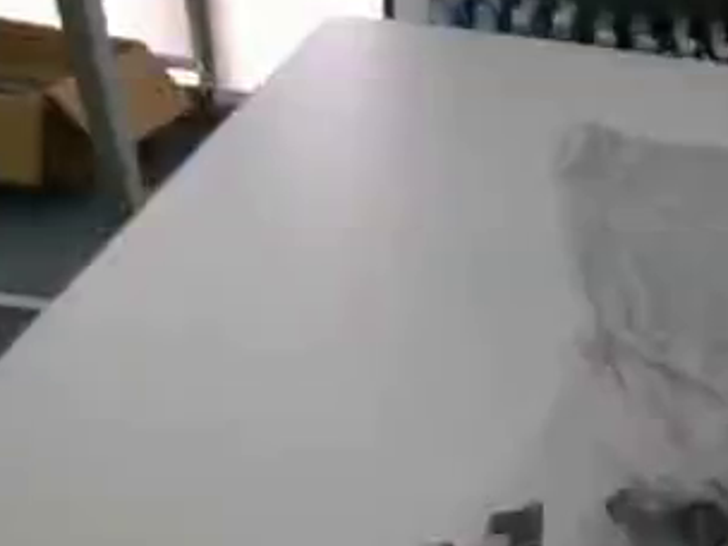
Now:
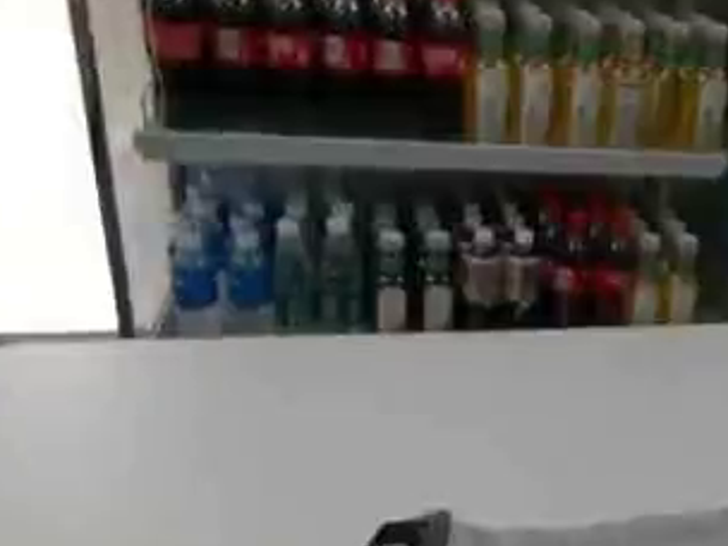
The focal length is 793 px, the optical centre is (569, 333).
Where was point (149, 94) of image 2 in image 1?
out of view
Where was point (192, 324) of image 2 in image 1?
hidden
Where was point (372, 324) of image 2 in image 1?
hidden
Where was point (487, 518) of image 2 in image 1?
[616, 135]
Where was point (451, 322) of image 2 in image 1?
hidden
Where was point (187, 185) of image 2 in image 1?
out of view
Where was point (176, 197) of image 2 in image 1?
out of view
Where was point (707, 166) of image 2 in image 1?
out of view
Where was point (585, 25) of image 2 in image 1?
out of view
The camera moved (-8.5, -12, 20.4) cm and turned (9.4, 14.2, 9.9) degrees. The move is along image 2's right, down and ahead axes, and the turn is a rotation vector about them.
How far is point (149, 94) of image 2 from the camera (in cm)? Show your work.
Match in image 1: out of view, so can't triangulate
Depth by eye ≈ 109.5 cm
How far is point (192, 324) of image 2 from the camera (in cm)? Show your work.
Match in image 1: hidden, so can't triangulate
Depth by eye ≈ 119.6 cm
